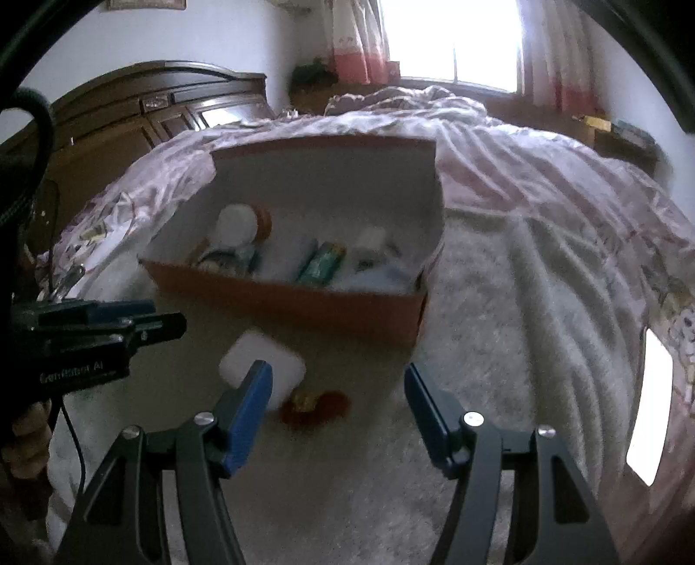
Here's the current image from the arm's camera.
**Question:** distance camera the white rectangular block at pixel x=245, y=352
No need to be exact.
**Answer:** 171 mm

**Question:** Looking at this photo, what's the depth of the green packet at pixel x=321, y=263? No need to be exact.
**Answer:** 224 mm

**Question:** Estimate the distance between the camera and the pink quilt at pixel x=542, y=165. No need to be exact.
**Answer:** 320 mm

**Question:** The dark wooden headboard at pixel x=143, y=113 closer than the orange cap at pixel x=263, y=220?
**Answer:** no

